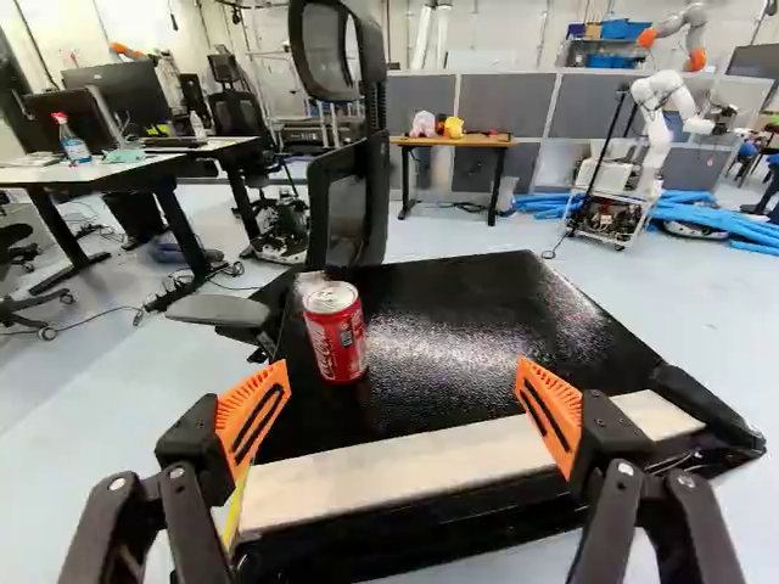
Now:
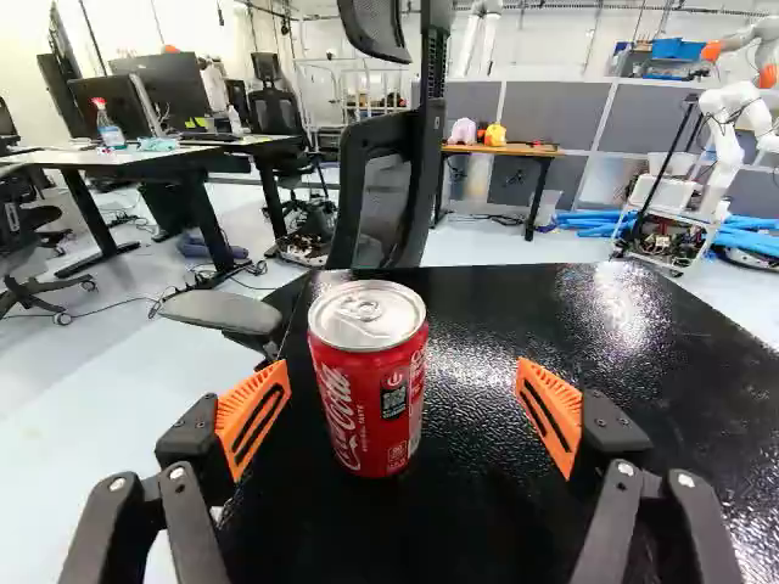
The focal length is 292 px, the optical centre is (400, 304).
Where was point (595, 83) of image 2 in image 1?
[542, 73]
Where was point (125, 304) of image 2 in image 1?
[107, 315]
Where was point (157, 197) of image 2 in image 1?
[124, 206]
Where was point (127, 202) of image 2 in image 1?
[90, 212]
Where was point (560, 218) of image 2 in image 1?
[519, 202]
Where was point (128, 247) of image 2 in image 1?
[99, 258]
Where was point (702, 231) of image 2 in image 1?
[640, 208]
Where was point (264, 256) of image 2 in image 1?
[240, 256]
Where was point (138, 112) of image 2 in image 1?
[99, 124]
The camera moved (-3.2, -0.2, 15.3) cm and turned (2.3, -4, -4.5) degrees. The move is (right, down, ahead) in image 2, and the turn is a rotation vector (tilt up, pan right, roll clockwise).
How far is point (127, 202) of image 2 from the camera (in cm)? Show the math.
Match in image 1: (90, 212)
Lens distortion: too large to triangulate
Depth ≈ 344.4 cm
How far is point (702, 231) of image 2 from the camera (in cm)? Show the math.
Match in image 1: (640, 208)
Lens distortion: too large to triangulate
Depth ≈ 199.9 cm
